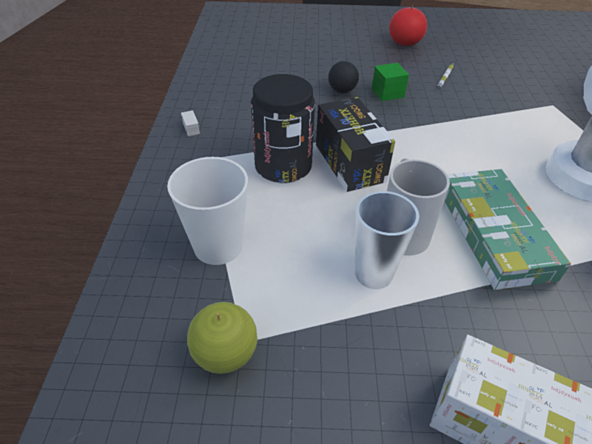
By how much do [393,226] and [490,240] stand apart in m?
0.128

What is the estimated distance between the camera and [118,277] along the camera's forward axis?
56.6 centimetres

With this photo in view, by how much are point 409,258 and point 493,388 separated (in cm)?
21.7

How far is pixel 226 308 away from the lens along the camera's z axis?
1.516 ft

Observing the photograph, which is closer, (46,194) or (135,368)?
(135,368)

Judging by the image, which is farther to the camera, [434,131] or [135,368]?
[434,131]

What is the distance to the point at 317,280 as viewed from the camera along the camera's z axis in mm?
567

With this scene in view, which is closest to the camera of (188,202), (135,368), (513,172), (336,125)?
(135,368)

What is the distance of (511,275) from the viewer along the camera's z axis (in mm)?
542

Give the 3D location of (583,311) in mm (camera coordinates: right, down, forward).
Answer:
(336, 105, 541)

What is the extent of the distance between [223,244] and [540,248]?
0.381 meters

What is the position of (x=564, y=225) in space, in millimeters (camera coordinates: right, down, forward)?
(369, 5, 638)

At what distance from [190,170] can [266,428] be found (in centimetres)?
29.7

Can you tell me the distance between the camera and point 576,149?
676 mm

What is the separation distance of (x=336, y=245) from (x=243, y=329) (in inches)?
7.91

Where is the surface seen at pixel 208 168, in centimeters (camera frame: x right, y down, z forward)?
(-10.6, -6.5, 56.0)

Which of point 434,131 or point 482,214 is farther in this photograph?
point 434,131

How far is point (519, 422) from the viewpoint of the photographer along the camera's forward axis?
381 millimetres

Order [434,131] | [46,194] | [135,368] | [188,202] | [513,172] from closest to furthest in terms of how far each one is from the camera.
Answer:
1. [135,368]
2. [188,202]
3. [513,172]
4. [434,131]
5. [46,194]

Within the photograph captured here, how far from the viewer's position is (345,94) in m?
0.868

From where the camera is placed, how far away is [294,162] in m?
0.659

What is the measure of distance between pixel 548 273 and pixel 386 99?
437mm

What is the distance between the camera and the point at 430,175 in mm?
576
